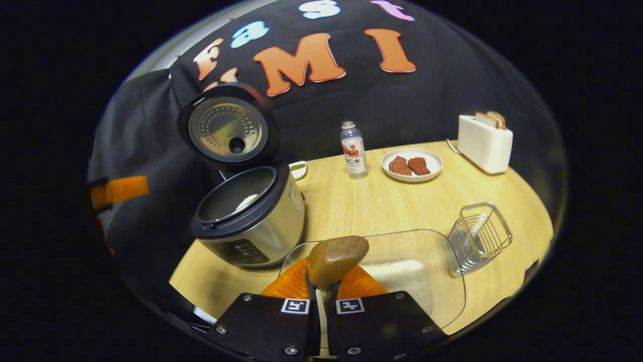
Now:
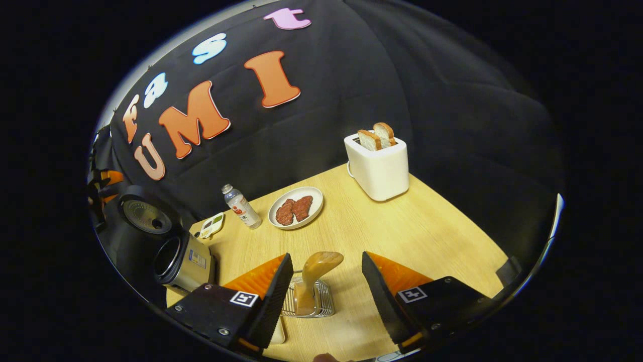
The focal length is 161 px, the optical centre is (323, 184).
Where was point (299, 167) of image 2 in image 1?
[403, 134]
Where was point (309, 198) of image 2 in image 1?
[422, 159]
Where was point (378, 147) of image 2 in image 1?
[497, 127]
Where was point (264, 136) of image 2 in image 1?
[379, 94]
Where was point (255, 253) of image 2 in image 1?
[369, 203]
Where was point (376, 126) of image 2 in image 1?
[490, 113]
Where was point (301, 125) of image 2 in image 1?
[414, 95]
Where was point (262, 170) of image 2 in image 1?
[366, 127]
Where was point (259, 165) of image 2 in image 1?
[365, 121]
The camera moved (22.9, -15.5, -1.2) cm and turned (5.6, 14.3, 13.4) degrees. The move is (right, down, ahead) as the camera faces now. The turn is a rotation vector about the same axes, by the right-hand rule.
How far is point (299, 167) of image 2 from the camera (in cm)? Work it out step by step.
In image 1: (403, 134)
Lens distortion: too large to triangulate
Estimated depth: about 70.4 cm
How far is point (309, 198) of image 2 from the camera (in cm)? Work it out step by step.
In image 1: (422, 159)
Lens distortion: too large to triangulate
Estimated depth: about 54.1 cm
